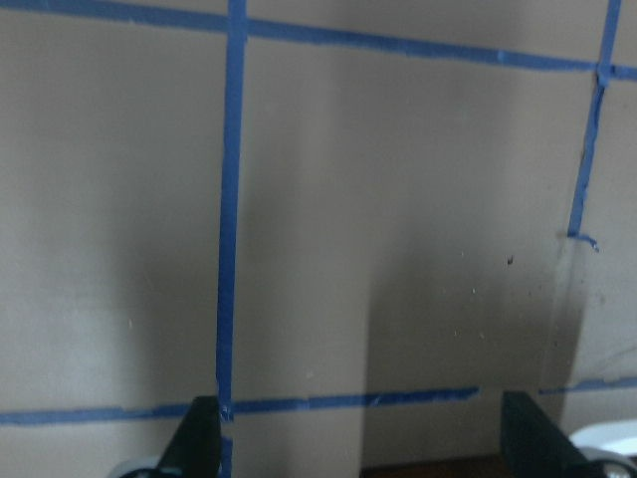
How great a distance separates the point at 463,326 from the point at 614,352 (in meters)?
0.14

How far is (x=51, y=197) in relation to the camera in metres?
0.26

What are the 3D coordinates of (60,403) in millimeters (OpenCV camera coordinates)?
(-161, 102, 282)

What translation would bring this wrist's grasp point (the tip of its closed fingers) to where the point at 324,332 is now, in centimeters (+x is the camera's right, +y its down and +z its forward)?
(-1.0, 0.5, 14.9)

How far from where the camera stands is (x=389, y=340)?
321mm

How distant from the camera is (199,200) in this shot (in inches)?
10.78

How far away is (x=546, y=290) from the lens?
34.0cm

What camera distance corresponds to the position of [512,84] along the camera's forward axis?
0.982 ft

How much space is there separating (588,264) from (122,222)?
0.33m

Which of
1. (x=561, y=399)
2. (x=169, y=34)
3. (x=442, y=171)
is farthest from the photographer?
(x=561, y=399)

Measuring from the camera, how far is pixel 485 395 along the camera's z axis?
0.35 m

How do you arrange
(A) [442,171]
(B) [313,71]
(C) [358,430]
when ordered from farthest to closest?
(C) [358,430] → (A) [442,171] → (B) [313,71]

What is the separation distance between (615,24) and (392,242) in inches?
8.21

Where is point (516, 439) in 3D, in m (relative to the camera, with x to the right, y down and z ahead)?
(0.056, 0.059, 0.133)

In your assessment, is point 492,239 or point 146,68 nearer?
point 146,68

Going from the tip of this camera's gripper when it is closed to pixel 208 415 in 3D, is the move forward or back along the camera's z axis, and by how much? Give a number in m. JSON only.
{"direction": "back", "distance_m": 0.026}

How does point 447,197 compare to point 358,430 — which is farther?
point 358,430

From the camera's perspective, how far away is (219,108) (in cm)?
26.5

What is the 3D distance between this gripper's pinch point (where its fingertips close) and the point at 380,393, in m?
0.18

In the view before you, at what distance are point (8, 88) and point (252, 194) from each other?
0.14 metres

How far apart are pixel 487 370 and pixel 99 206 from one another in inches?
11.37

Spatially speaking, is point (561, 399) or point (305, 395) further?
point (561, 399)

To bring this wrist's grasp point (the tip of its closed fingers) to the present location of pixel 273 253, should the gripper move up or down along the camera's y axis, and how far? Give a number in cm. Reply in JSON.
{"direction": "up", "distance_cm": 4.9}

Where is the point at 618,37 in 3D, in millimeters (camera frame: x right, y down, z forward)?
(199, -135, 308)

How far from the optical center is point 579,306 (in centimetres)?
34.9

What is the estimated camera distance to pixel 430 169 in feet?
0.98

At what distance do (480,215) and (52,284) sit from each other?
27.2cm
